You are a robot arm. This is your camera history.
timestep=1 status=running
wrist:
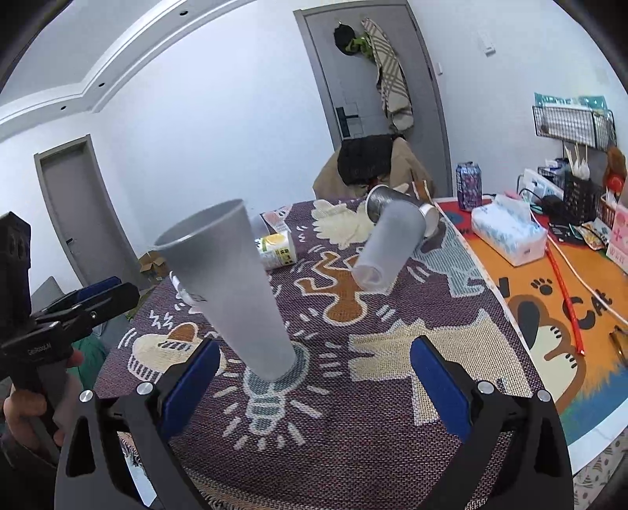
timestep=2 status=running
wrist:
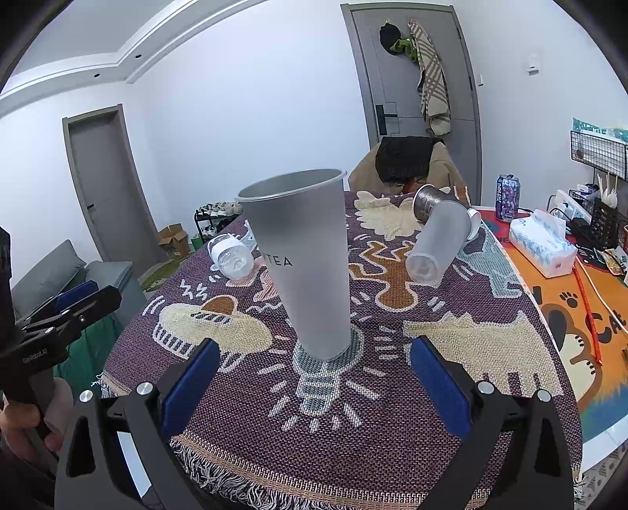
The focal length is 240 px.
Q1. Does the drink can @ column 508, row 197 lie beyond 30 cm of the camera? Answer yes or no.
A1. Yes

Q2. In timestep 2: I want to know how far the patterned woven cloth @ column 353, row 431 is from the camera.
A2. Approximately 17.6 cm

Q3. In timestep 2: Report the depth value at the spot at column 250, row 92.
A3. Approximately 154.7 cm

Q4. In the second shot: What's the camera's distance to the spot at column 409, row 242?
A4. Approximately 43.7 cm

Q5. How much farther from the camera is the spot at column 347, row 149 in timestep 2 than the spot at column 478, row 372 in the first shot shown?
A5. 149.8 cm

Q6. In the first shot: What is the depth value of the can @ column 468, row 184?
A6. Approximately 44.4 cm

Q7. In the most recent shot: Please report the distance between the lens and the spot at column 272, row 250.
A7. Approximately 17.3 cm

